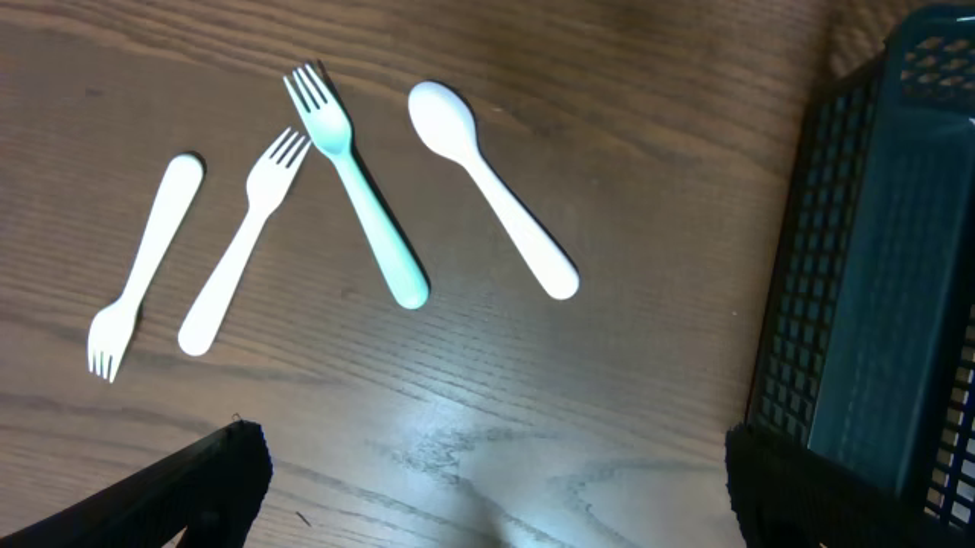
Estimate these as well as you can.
If arms enter from the left and right edges of the photo and the nearer arm always does the grasp, should the right arm take the white fork @ (x=276, y=168)?
(A) no
(B) yes
Answer: (A) no
With the picture turned half a revolution, where would the gripper lie relative to the white fork @ (x=276, y=168), left or right?
(A) right
(B) left
Answer: (B) left
